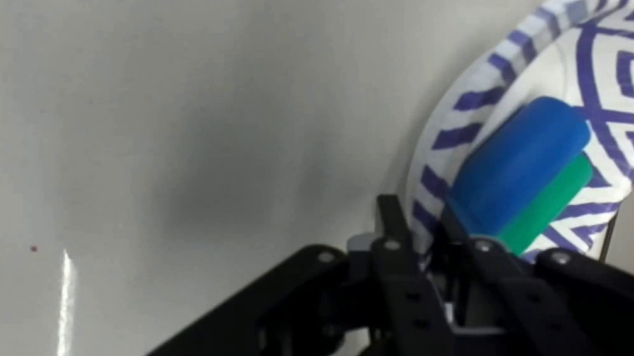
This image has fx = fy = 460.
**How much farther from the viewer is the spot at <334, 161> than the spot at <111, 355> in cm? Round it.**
Approx. 3 centimetres.

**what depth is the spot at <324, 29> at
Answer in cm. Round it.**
Approx. 15 centimetres.

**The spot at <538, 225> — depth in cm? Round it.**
Approx. 18 centimetres.

